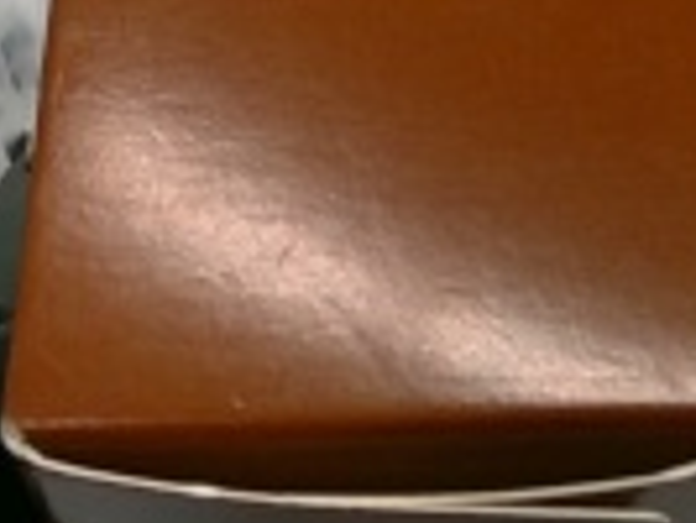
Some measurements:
the spot at pixel (463,164) depth from viewpoint = 7.4 cm.
camera range to the spot at pixel (525,243) = 7.1 cm.
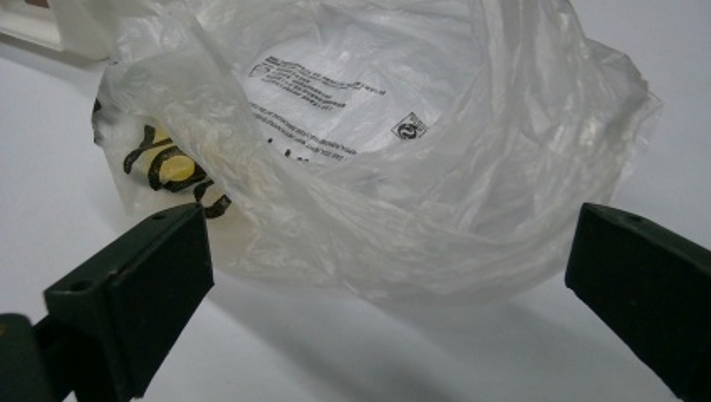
the spot at pixel (359,332) depth from viewpoint = 14.8 cm.
camera range to the spot at pixel (52,144) = 25.1 cm.
